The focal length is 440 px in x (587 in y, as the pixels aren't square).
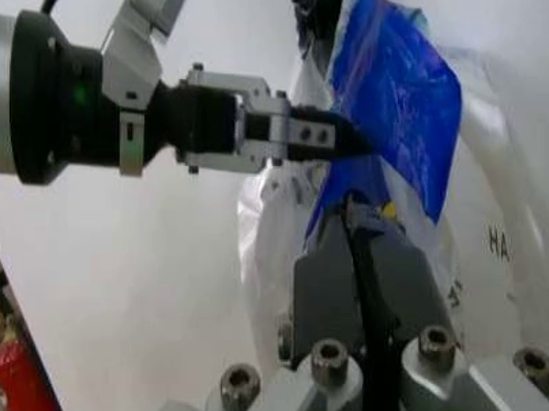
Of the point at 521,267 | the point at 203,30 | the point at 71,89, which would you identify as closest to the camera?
the point at 71,89

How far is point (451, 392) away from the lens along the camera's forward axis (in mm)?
81

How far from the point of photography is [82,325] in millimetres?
828

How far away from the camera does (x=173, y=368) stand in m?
0.732

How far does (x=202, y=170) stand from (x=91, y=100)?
38.1 centimetres

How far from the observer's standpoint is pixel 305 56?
1.557ft

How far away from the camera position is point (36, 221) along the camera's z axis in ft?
2.703

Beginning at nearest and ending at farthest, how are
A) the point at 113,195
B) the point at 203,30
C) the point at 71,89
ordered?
the point at 71,89
the point at 203,30
the point at 113,195

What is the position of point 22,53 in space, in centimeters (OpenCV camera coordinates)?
(-11.8, -5.3, 21.8)

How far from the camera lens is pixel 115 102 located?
0.772 ft

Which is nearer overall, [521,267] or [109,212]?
[521,267]

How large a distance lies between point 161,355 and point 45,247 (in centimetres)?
27.8

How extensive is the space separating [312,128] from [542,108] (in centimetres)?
28.7

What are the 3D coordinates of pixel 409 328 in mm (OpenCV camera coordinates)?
(30, 21, 96)

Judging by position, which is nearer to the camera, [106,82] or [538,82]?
[106,82]

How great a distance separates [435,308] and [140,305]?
0.693 meters

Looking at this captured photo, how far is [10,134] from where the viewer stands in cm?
22.1

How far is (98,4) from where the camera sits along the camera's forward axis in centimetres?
63.6

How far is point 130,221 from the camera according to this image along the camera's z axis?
2.312 ft

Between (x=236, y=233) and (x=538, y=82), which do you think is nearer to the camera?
(x=538, y=82)

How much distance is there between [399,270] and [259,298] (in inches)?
14.99

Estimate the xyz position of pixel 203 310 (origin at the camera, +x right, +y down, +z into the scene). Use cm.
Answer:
(-10.6, 12.0, 67.1)

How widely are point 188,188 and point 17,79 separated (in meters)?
0.417
